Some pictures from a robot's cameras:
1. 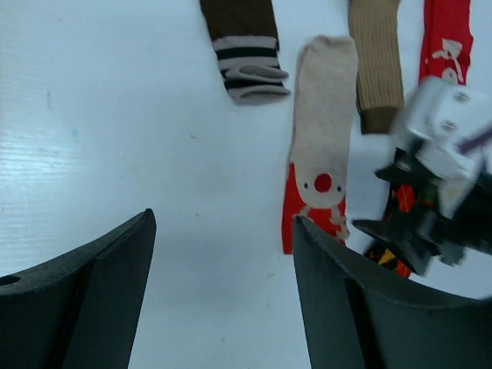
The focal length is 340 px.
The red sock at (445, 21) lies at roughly 48.1 centimetres from the camera.
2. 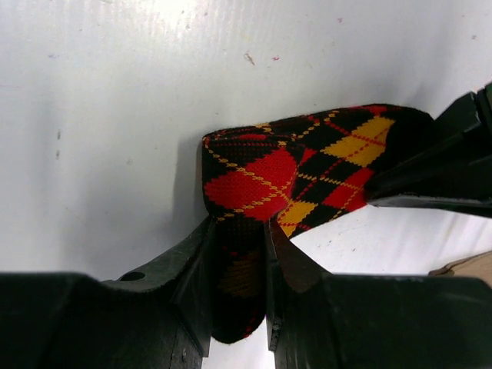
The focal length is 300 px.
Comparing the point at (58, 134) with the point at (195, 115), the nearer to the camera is the point at (58, 134).
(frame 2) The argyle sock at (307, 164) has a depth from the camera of 17.1 centimetres.
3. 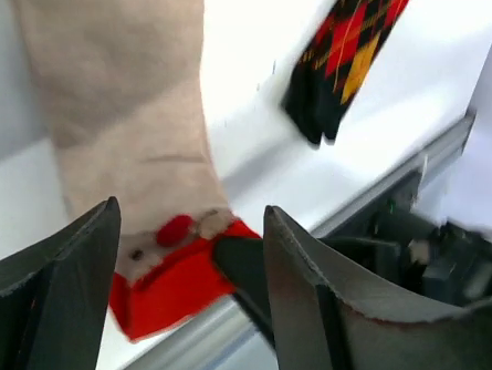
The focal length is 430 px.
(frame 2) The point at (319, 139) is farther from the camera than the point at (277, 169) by 3.8 centimetres.
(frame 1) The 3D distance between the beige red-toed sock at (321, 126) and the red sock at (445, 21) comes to 27.3 centimetres.
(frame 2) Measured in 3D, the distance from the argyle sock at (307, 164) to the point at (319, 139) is 1.6 centimetres.
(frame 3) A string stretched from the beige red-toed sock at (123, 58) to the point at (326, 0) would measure 15.3 centimetres.
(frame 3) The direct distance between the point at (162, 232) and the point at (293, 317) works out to 12.3 centimetres.
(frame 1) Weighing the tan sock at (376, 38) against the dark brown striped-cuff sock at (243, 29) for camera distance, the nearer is the dark brown striped-cuff sock.
